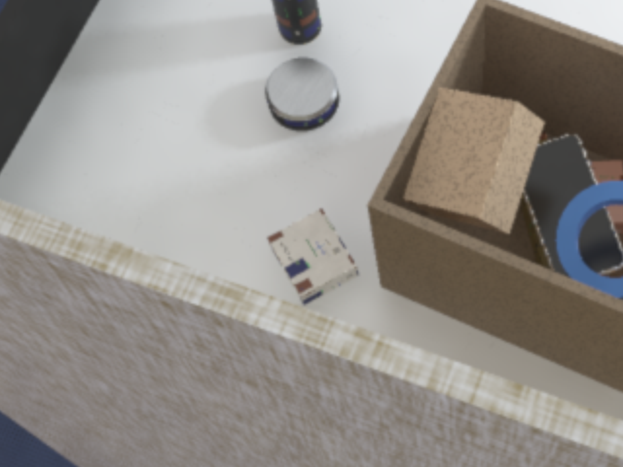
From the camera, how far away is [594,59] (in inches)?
45.68

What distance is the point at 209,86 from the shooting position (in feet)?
4.67

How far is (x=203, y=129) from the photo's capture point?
1.40m

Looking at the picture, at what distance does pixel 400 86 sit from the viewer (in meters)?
1.40

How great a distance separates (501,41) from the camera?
1.22 meters

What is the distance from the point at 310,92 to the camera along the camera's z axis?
1.36m
